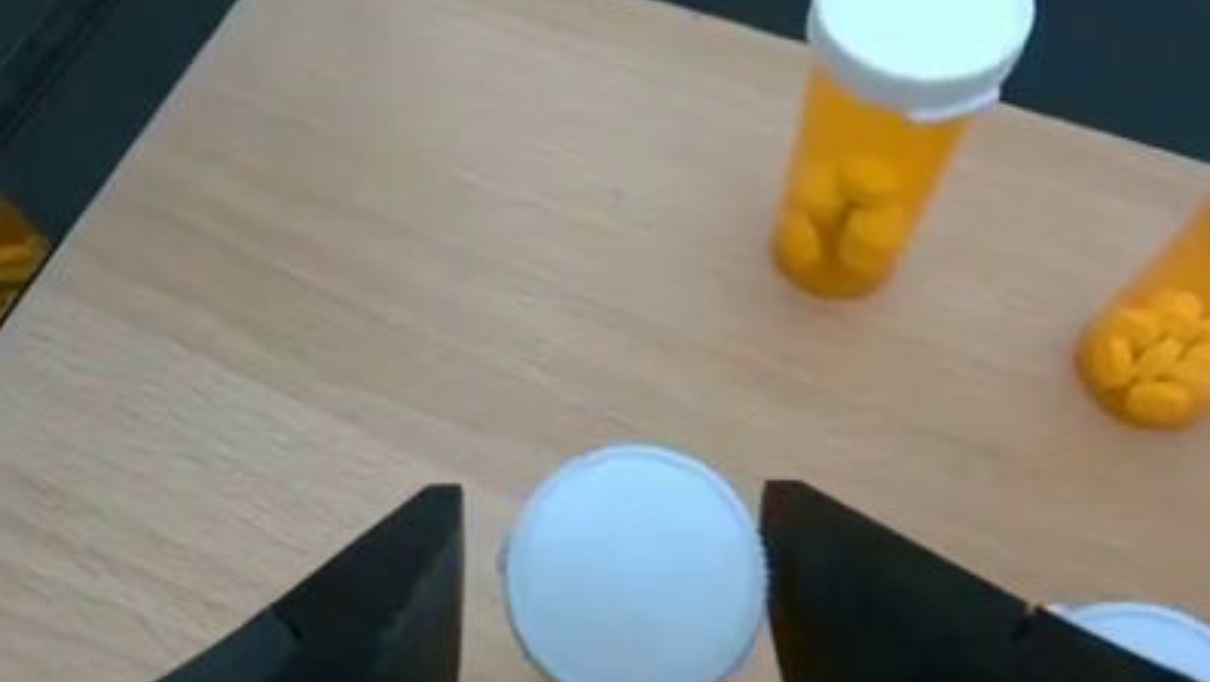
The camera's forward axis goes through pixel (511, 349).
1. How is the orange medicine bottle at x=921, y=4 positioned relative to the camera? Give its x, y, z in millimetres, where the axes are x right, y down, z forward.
(50, -43, 122)
